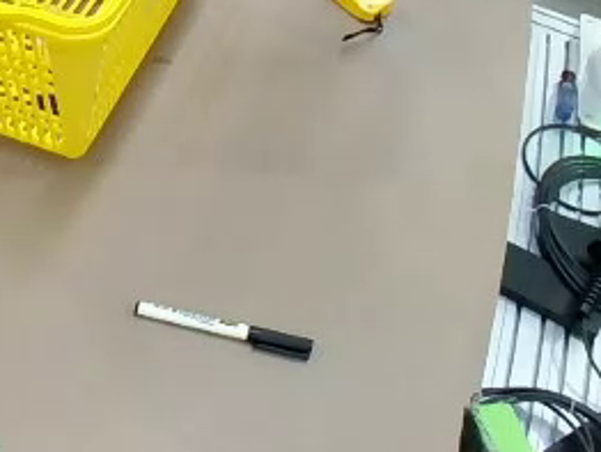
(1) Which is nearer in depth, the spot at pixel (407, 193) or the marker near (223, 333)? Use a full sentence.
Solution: Of the spot at pixel (407, 193) and the marker near (223, 333), the shallower in depth is the marker near (223, 333).
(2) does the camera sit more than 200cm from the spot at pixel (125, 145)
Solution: No.
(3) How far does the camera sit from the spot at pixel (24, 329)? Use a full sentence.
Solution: The distance from the camera to the spot at pixel (24, 329) is 59.2cm.
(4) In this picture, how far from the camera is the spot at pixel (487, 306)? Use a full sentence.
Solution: The spot at pixel (487, 306) appears at a camera distance of 68.5cm.
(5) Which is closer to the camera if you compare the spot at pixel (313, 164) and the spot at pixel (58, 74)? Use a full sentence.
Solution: Between the spot at pixel (313, 164) and the spot at pixel (58, 74), the lens is nearest to the spot at pixel (58, 74).
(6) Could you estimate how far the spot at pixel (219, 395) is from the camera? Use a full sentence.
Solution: The z-distance from the camera to the spot at pixel (219, 395) is 59.4cm.
